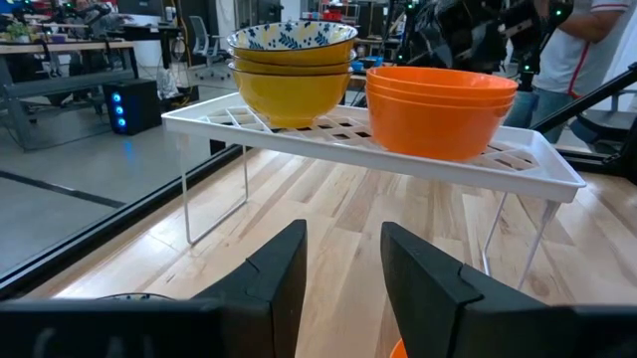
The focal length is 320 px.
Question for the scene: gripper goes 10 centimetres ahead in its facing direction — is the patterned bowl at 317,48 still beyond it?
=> yes
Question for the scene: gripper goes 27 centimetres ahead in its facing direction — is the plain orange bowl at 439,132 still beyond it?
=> no
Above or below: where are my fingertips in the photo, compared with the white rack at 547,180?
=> below
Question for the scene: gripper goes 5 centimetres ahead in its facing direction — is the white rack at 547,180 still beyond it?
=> yes
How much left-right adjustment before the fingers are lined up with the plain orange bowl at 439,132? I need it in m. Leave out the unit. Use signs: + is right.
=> 0.076
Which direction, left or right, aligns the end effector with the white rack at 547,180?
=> right
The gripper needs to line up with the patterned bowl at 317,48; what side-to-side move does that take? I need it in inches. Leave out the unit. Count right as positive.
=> -0.6
